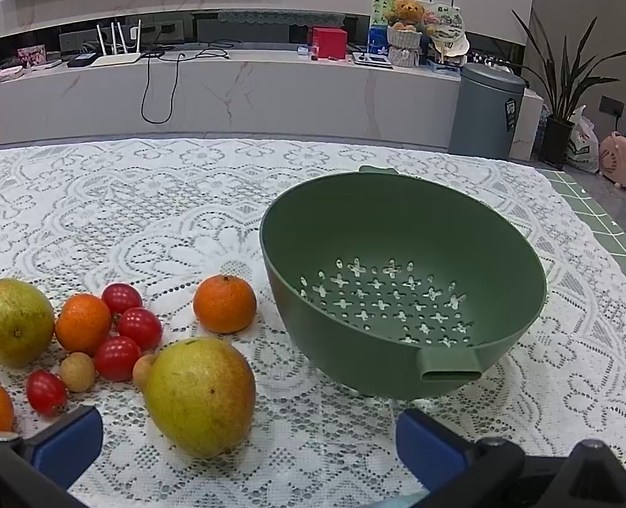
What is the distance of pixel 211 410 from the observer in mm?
218

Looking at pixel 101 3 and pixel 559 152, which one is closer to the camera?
pixel 101 3

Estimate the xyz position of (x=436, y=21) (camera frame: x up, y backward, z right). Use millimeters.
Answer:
(1008, -1748, 559)

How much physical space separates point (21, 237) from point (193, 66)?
56.05 inches

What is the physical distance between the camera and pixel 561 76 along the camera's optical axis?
175.7 centimetres

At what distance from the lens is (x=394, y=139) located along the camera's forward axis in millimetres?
1846

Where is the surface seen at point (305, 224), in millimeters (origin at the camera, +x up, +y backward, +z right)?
(23, -357, -6)

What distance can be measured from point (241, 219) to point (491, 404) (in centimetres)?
29.3

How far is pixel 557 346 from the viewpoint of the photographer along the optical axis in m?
0.35

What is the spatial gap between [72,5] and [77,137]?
0.65 m

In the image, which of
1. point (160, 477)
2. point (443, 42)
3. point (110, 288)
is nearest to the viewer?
point (160, 477)

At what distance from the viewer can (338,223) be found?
38.0 cm

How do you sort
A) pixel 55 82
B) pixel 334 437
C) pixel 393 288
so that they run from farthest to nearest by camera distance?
pixel 55 82 → pixel 393 288 → pixel 334 437

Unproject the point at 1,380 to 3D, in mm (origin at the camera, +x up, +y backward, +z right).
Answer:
(-88, -264, -223)

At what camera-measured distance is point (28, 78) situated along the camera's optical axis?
1.57 m

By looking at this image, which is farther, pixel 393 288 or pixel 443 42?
pixel 443 42

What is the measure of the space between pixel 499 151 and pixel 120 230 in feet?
5.08

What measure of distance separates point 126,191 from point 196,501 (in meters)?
0.38

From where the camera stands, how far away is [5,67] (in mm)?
1710

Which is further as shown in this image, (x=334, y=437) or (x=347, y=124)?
(x=347, y=124)

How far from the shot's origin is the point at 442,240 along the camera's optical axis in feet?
1.25

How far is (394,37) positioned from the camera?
1746 mm

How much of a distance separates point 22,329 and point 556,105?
219.6 cm
